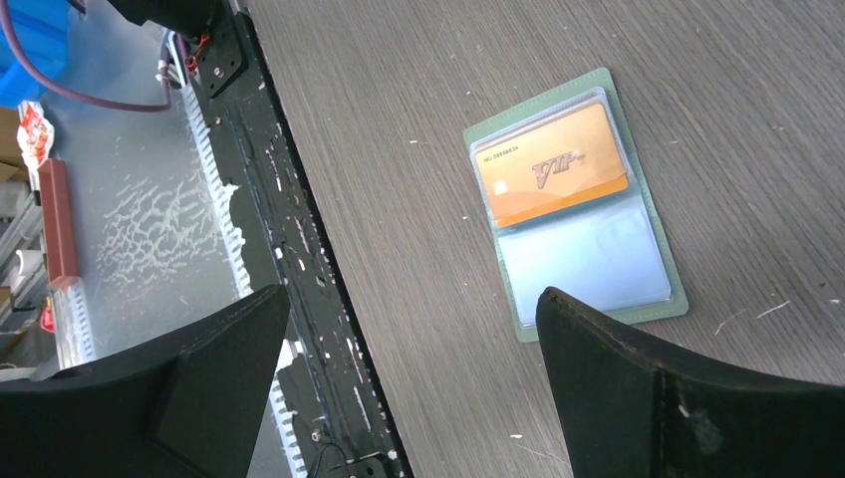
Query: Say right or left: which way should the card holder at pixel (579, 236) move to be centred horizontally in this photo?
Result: left
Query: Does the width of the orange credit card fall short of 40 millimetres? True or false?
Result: False
